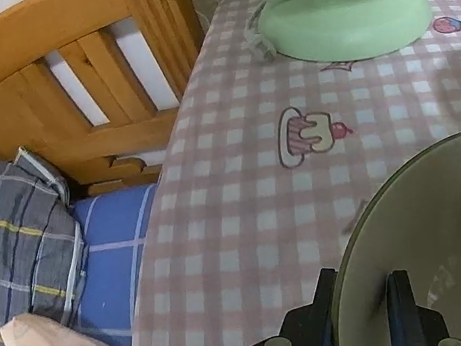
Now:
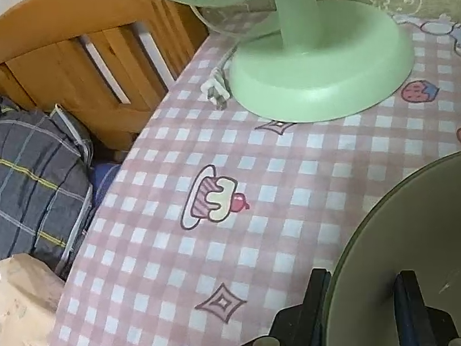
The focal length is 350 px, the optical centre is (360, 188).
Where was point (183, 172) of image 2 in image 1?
[258, 121]
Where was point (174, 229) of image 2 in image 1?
[275, 172]
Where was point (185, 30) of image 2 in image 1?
[183, 18]
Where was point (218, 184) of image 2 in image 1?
[308, 120]
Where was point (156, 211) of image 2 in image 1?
[243, 162]
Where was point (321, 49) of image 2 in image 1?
[352, 0]
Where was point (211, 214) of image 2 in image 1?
[313, 146]
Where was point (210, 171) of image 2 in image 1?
[291, 113]
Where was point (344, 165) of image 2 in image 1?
[420, 82]
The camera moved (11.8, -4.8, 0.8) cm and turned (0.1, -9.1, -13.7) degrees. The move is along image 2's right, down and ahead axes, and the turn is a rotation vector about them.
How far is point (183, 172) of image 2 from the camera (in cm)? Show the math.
In image 1: (258, 121)
Lens distortion: too large to triangulate
Estimated depth ≈ 25.0 cm
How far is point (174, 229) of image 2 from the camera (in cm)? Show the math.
In image 1: (275, 172)
Lens distortion: too large to triangulate
Estimated depth ≈ 22.4 cm
